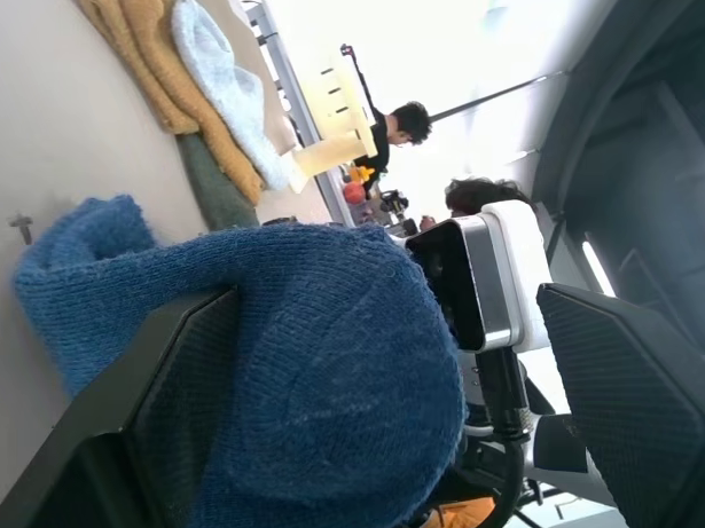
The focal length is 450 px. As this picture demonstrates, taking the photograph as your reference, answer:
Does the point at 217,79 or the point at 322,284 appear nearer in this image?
the point at 322,284

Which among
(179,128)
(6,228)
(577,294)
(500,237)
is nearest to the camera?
(577,294)

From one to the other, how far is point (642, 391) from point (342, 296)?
5.5 cm

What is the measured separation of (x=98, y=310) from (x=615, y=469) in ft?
0.349

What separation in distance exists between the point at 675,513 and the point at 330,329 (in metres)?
0.062

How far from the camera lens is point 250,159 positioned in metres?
0.322

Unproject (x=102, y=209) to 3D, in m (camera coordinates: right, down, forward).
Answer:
(-0.072, -0.016, 0.127)

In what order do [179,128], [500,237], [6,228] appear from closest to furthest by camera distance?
[6,228], [500,237], [179,128]

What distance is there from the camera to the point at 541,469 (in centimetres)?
34.7

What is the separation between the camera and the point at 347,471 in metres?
0.095

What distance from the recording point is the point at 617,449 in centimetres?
7.3

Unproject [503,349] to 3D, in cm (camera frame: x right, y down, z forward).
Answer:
(4.9, 2.8, 14.5)

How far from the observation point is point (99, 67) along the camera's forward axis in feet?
0.670

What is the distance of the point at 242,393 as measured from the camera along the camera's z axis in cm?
9.6

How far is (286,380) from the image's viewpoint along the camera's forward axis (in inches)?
3.74

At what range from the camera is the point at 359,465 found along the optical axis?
0.095 m

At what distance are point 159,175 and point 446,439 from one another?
0.186 metres

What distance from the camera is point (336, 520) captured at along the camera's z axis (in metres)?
0.097

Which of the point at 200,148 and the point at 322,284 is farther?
the point at 200,148

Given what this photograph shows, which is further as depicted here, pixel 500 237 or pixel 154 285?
pixel 500 237

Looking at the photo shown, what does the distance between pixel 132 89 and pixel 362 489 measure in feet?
0.726

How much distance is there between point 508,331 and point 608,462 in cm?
6.3

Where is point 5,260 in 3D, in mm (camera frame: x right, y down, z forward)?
(-88, -1, 112)
